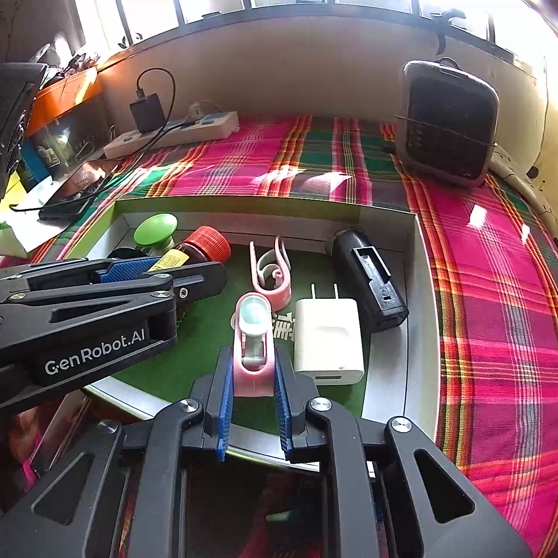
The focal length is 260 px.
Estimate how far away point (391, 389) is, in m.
0.115
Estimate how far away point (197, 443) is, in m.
0.064
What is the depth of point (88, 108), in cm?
42.4
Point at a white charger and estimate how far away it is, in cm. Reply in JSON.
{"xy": [329, 353], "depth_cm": 11.3}
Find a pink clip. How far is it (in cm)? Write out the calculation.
Location: (253, 344)
Edges: (253, 292), (253, 396)
Size in the image = 396 - 292 = 104 px
Real size: about 5.1 cm
Distance from the camera = focal length * real size / size in the image = 260 * 5.1 / 104 = 12.8 cm
